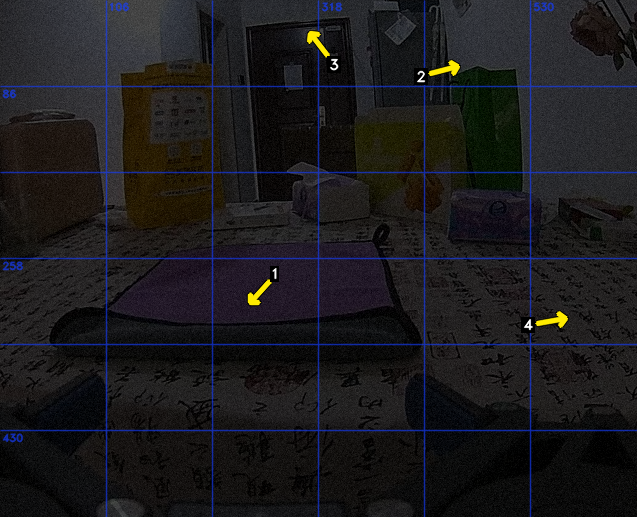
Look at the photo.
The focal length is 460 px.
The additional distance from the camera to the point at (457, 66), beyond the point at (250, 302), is 2.323 m.
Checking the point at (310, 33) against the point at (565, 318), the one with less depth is the point at (565, 318).
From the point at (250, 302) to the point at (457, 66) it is 2.847 m.
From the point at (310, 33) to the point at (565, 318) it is 5.058 m.
